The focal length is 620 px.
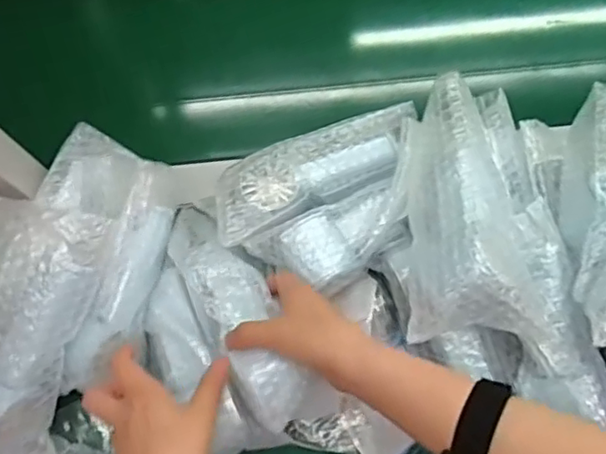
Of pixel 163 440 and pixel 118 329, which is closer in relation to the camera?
pixel 163 440

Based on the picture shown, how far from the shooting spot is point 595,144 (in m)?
0.510

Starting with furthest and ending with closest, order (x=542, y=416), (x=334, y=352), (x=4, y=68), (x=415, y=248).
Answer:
(x=4, y=68)
(x=415, y=248)
(x=334, y=352)
(x=542, y=416)

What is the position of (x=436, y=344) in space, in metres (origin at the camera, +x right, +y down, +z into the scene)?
(0.108, 0.093, 0.520)

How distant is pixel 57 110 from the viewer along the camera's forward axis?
0.813 meters

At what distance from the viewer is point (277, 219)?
513 mm

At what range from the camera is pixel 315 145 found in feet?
1.744

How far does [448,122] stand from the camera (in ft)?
1.600

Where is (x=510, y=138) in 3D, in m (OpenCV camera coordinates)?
(0.180, -0.079, 0.537)

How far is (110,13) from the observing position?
794 mm

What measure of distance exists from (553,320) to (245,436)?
245 mm

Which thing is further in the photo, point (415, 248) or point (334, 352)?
point (415, 248)

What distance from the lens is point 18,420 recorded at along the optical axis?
0.460 metres

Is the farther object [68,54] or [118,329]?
[68,54]

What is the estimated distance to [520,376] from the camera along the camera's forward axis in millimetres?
508

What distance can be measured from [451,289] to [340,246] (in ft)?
0.365

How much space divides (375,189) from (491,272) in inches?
5.31

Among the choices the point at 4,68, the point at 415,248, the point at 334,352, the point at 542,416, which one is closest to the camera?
the point at 542,416

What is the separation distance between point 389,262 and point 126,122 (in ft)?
1.699

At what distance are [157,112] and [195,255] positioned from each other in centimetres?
44.5

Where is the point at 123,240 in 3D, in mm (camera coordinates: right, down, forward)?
(-140, 10, 480)

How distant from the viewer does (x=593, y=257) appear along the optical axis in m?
0.462

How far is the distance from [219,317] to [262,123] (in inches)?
9.07
